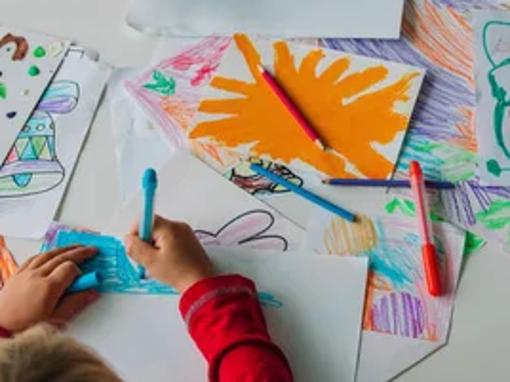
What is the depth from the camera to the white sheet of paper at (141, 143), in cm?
86.9
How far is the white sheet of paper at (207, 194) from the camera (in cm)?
83.1
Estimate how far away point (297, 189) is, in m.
0.832
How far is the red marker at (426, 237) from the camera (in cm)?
81.1
